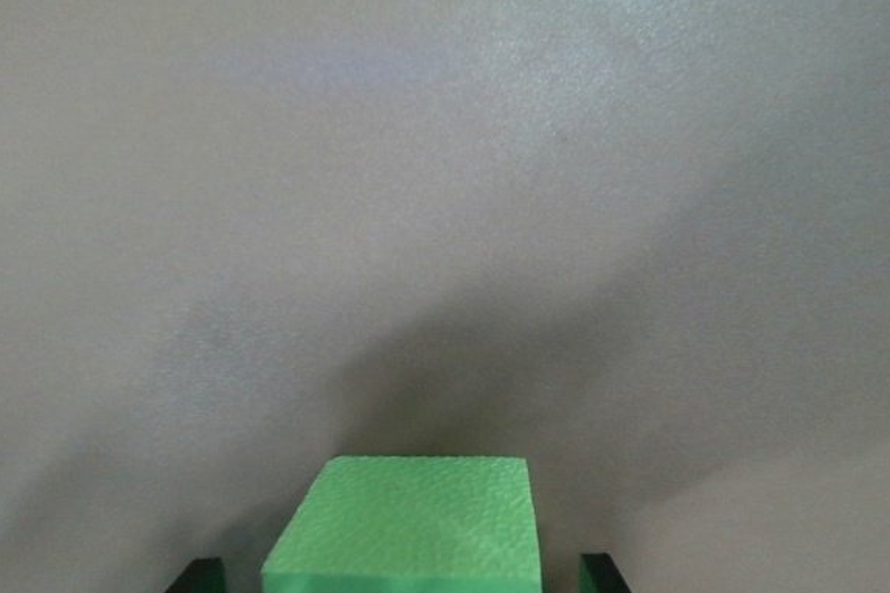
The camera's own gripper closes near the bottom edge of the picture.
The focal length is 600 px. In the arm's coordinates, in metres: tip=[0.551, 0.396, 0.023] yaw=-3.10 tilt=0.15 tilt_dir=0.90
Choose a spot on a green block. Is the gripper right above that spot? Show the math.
Green block: pixel (401, 576)
Going straight down, the gripper lands at: (405, 564)
Error right in the picture ≈ 0.005 m
Error up in the picture ≈ 0.020 m
Picture right, in the arm's axes = (cos(yaw), sin(yaw)) = (cos(-3.10), sin(-3.10)) = (-0.999, -0.042)
Picture up, in the arm's axes = (-sin(yaw), cos(yaw)) = (0.042, -0.999)
Move = error right × picture right + error up × picture up = 0.005 × (-0.999, -0.042) + 0.020 × (0.042, -0.999) = (-0.004, -0.020) m
Target = tip + move = (0.551, 0.396) + (-0.004, -0.020) = (0.547, 0.376) m
Length of the move = √((-0.004)² + (-0.020)²) = 0.02040 m
Lined up (within 0.02 m)? 0.02040 ≥ 0.02, so no
